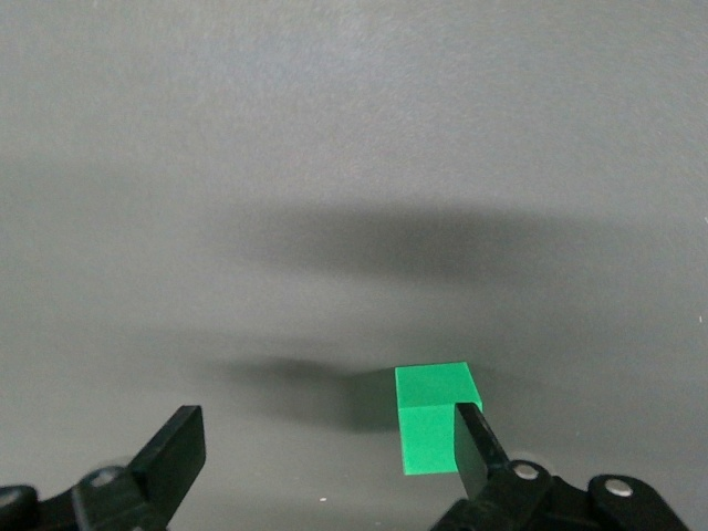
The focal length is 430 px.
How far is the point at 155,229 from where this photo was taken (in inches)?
7.71

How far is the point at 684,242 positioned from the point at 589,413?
0.302 ft

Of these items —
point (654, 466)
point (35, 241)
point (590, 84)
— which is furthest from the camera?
point (654, 466)

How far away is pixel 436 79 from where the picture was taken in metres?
0.171

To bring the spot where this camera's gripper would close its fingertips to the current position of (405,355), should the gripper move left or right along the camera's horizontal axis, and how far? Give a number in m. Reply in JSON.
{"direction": "right", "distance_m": 0.034}

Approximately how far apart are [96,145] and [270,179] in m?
0.077

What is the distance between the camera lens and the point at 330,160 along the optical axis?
0.183 meters

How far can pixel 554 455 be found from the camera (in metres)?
0.222

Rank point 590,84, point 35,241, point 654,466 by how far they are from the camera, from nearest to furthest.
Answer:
point 590,84 < point 35,241 < point 654,466

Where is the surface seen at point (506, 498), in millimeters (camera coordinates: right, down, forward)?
(33, 51, 95)

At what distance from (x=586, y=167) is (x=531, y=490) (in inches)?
5.34

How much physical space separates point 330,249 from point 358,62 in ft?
0.258

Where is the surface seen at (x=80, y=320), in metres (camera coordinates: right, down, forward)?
(-0.138, 0.025, 0.212)

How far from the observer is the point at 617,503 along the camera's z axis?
91mm

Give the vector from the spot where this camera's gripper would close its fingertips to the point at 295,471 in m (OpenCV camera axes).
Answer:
(-0.023, 0.048, 0.069)

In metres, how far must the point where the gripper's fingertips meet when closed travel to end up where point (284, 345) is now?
0.059

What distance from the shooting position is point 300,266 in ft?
0.649

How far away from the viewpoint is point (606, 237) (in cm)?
18.7

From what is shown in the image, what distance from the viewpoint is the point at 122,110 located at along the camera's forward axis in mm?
180

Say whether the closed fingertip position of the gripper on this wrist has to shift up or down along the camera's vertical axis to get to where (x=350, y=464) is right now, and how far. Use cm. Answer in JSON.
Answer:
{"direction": "down", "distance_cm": 4.2}

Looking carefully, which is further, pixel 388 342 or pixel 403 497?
pixel 403 497

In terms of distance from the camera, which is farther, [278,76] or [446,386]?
[446,386]

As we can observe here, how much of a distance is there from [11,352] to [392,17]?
24.4 centimetres

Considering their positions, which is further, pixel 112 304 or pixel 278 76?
pixel 112 304

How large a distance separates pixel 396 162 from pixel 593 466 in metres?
0.188

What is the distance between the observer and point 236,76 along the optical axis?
17.4cm

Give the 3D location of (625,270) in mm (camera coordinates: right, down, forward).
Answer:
(120, 0, 191)
